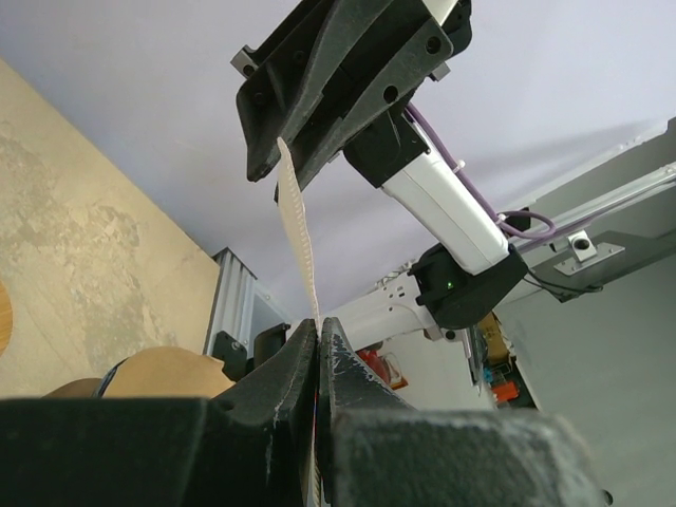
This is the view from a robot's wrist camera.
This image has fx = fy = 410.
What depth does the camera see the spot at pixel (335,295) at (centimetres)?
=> 95.4cm.
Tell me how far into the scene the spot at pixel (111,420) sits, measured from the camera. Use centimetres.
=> 3.3cm.
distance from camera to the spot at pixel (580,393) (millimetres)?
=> 2714mm.
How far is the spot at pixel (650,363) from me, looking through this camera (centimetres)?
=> 263.6cm.
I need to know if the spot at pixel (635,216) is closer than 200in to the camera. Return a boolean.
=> True
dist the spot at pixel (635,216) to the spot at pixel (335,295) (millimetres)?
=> 2899mm.
